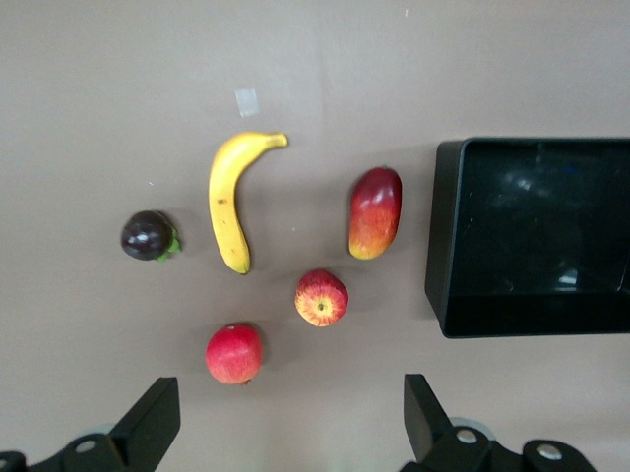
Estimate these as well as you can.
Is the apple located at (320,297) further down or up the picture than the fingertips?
The apple located at (320,297) is further up in the picture.
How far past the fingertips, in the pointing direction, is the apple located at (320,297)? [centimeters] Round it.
32 centimeters along the approach axis.
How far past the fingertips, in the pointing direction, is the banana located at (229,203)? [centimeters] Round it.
31 centimeters along the approach axis.
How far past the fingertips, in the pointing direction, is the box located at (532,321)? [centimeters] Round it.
32 centimeters along the approach axis.
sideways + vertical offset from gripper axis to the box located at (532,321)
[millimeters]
You'd move 288 millimeters to the right and 72 millimeters down.
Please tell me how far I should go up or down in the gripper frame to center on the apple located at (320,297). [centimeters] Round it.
Shift 4 centimeters down.
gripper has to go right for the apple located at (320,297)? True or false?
true
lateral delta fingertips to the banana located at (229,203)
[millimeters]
I'd say 98 millimeters to the left.
